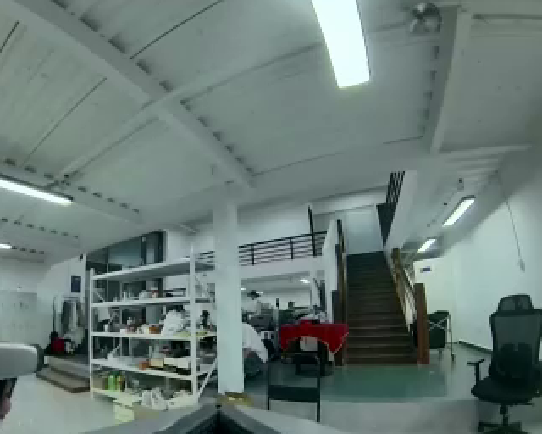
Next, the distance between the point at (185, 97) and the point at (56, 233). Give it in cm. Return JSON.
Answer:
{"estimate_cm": 411.1}
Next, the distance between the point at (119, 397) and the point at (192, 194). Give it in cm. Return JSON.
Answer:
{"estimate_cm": 288.6}
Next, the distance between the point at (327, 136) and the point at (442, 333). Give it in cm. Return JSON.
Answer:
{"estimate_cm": 362.1}
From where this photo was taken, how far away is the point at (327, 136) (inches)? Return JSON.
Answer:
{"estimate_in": 104.3}
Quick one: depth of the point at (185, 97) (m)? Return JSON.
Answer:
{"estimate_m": 1.959}
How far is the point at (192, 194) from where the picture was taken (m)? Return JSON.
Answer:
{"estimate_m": 3.460}
